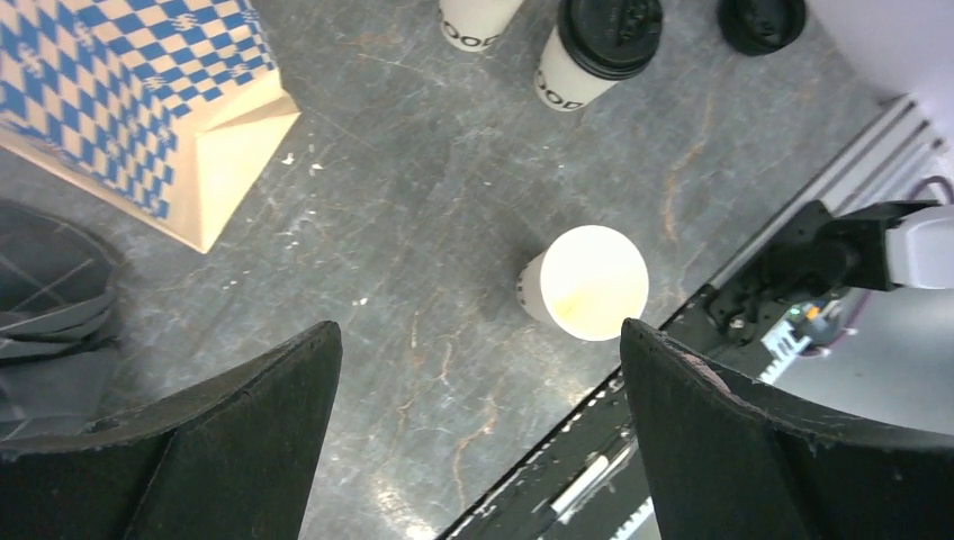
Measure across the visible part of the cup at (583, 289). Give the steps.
Real size ≈ 9.1 cm
Edge pixels: (548, 323), (631, 244)
Apparent size = √((631 − 548)² + (323 − 244)²) = 115 px
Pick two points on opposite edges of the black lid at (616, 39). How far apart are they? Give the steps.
Real size ≈ 8.0 cm
Edge pixels: (561, 39), (659, 39)
Apparent size = 659 − 561 = 98 px
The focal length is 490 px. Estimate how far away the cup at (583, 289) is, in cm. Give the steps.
Distance from the camera = focal length × real size / apparent size = 490 × 9.1 / 115 = 38.8 cm
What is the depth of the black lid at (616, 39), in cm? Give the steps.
Distance from the camera = focal length × real size / apparent size = 490 × 8.0 / 98 = 40.0 cm
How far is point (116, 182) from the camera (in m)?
0.249
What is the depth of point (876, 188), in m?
0.584
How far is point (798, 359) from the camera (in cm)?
53.7
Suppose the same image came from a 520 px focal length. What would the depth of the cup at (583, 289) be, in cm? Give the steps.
Distance from the camera = focal length × real size / apparent size = 520 × 9.1 / 115 = 41.1 cm
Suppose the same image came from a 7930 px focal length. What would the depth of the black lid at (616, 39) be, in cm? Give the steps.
Distance from the camera = focal length × real size / apparent size = 7930 × 8.0 / 98 = 647.3 cm
